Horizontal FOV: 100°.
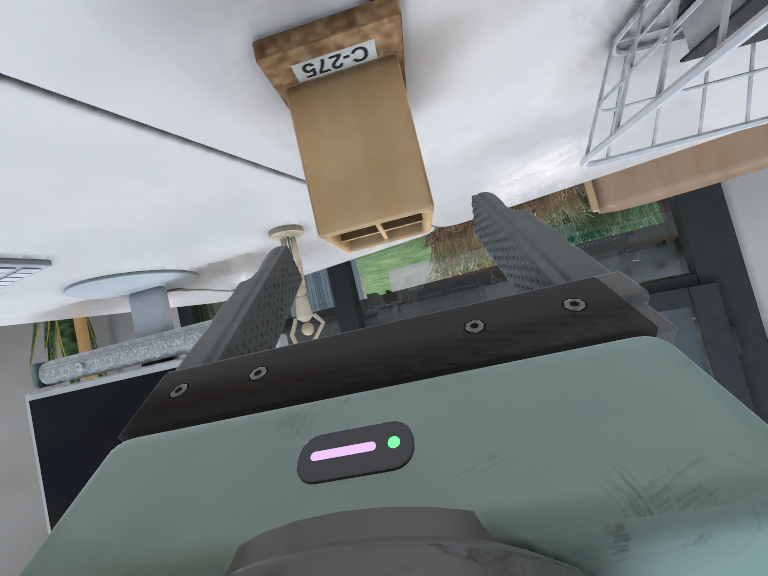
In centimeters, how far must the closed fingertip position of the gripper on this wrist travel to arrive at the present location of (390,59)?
9.7

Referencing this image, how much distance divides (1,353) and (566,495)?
10.225 ft

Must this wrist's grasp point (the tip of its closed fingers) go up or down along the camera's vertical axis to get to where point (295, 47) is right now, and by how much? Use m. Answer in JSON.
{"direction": "up", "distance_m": 0.091}

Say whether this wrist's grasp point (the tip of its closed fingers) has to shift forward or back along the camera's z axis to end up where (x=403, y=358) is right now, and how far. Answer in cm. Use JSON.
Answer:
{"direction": "back", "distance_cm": 11.7}

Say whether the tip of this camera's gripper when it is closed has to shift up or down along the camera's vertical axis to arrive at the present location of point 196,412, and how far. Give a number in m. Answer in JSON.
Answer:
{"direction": "down", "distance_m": 0.054}

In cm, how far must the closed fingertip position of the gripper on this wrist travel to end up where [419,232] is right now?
5.5

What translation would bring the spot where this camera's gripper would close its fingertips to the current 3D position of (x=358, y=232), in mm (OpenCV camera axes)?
(-15, -8, 22)

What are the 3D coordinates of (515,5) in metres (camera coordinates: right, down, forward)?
(0.073, -0.156, 0.176)

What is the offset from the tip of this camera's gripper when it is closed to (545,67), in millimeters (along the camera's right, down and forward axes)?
(121, -136, 53)

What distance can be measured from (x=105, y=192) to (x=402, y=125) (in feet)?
0.849

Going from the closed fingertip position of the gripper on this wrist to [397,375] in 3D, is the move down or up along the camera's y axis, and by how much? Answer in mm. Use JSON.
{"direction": "down", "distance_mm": 45}

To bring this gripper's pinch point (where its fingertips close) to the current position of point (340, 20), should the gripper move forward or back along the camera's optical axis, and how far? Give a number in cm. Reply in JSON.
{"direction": "back", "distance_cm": 2.9}

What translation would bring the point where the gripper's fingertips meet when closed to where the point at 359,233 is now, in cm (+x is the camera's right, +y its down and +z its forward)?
(-1.4, -0.7, 2.2)

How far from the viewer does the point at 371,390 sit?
0.203 feet

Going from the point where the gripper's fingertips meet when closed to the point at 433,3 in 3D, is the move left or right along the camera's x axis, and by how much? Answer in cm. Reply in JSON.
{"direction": "right", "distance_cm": 2.7}

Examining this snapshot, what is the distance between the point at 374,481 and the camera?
4.6cm

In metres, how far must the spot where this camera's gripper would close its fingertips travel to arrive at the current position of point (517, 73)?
0.173

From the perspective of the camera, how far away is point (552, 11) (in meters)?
0.186

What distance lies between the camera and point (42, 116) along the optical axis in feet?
0.577

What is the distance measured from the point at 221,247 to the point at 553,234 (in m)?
0.491
